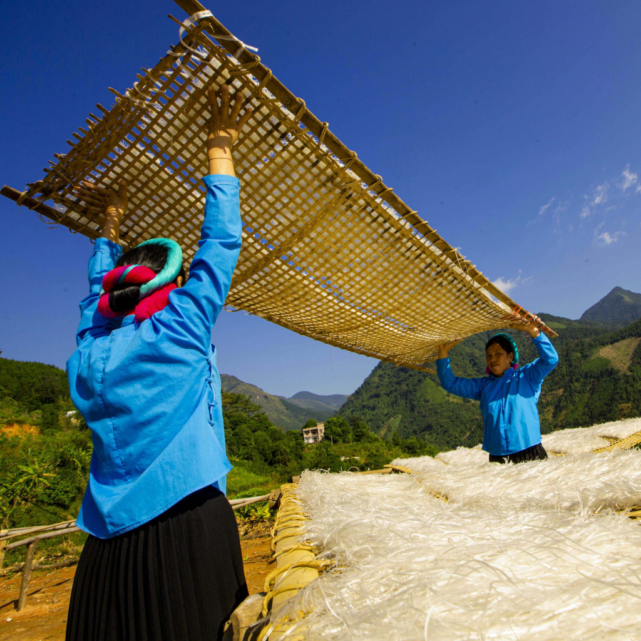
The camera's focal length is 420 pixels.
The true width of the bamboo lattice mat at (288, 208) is 93 cm.
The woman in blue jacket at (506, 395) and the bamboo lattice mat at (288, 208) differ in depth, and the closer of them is the bamboo lattice mat.
